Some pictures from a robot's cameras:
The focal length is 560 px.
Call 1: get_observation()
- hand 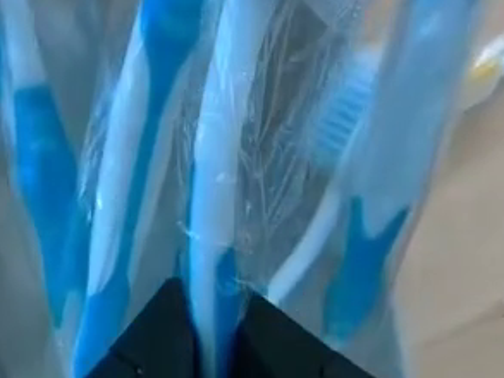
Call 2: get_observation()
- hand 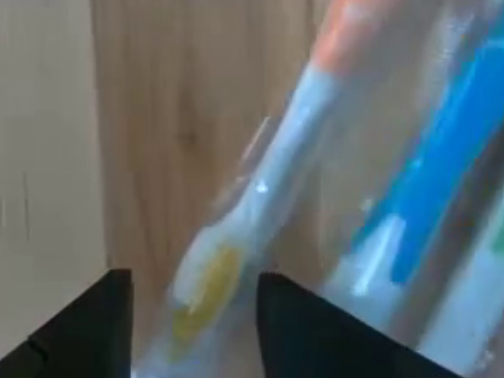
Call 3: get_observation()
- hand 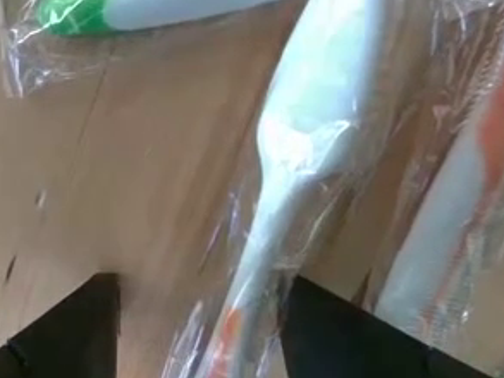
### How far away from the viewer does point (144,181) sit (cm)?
roughly 9 cm

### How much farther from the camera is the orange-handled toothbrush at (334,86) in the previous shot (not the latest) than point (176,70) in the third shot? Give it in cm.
3 cm

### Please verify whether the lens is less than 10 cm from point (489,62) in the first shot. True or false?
false

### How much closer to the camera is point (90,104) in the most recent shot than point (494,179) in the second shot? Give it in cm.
3 cm

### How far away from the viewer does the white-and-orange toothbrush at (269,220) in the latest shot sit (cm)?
roughly 9 cm

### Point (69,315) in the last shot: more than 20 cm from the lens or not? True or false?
false

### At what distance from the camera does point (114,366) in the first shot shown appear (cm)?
roughly 7 cm

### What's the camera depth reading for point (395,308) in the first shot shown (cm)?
roughly 23 cm

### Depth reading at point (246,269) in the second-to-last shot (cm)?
roughly 12 cm

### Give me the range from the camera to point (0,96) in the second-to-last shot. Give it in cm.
roughly 10 cm

